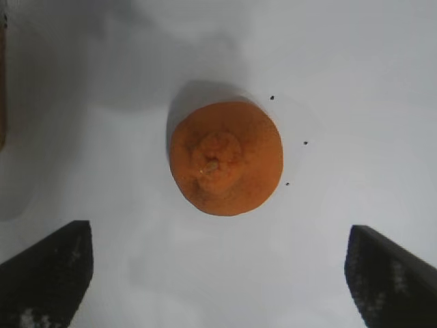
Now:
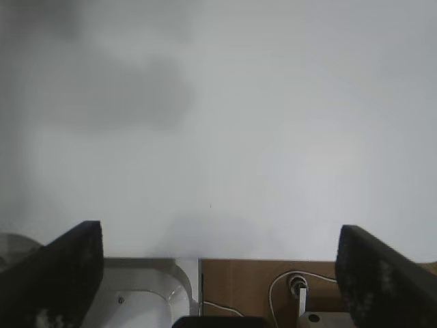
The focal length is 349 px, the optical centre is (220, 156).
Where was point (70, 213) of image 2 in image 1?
out of view
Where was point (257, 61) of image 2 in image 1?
[333, 295]
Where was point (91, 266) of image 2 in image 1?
on the gripper
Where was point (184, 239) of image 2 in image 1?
out of view
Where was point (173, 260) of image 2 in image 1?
out of view
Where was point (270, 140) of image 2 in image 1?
out of view
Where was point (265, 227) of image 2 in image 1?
out of view
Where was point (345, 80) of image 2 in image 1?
out of view
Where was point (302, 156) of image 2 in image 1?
out of view
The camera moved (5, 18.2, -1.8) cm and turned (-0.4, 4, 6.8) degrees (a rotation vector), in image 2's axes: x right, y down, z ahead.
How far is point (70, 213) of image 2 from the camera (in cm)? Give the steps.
Match in image 1: out of view, so can't triangulate
Depth by eye ≈ 32.2 cm
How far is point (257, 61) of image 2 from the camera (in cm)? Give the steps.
Match in image 1: (333, 295)
Lens distortion: small
Without the rotation = (333, 295) rotated by (0.4, -4, -6.8) degrees = (321, 277)
Parallax in y = 277 - 61 = 216 px
Pixels from centre = 277 - 156 = 121 px
Depth = (focal length · move down - pixels from centre · move ahead) / parallax = (349 · 18.2 - 121 · (-1.8)) / 216 = (6351.8 - (-217.8)) / 216 = 6569.6 / 216 = 30.4 cm
